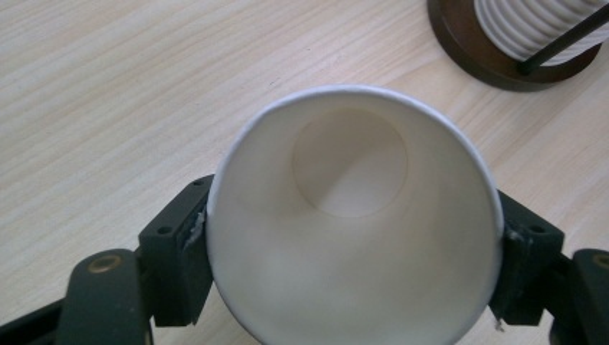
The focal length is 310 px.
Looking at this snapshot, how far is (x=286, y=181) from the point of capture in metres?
0.122

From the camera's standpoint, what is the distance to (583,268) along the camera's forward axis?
0.198 feet

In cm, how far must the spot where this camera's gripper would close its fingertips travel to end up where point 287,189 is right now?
1.8

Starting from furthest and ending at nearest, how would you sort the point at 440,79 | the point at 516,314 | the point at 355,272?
1. the point at 440,79
2. the point at 355,272
3. the point at 516,314

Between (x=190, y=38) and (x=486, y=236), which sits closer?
(x=486, y=236)

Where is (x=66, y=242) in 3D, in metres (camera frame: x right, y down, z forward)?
(-0.108, 0.031, 0.140)

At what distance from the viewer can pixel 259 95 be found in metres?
0.166

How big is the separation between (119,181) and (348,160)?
0.109 meters

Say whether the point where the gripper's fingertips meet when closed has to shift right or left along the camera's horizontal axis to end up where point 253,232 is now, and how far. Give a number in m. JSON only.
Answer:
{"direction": "left", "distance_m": 0.025}

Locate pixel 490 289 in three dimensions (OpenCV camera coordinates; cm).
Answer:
(4.4, 2.8, 7.3)

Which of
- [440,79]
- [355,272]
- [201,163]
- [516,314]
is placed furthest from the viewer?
[440,79]

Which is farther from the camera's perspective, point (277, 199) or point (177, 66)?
point (177, 66)

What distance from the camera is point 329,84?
0.172 m

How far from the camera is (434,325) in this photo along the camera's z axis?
7.7 centimetres

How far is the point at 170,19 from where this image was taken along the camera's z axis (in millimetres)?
169

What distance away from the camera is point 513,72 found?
0.568 ft

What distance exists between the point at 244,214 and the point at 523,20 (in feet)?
0.559

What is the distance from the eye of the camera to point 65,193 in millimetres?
144

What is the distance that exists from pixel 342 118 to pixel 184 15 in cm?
11.8

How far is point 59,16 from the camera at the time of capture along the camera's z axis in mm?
162

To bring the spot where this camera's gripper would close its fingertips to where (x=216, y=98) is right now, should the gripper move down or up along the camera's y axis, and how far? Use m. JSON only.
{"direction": "up", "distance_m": 0.046}

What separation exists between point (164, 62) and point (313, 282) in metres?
0.138

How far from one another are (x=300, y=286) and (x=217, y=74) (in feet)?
0.402

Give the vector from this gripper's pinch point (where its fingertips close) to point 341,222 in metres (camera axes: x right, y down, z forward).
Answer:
(0.005, 0.013, 0.015)

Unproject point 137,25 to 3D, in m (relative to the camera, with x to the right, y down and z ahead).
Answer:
(-0.090, -0.079, 0.166)

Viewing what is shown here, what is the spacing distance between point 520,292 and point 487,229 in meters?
0.015
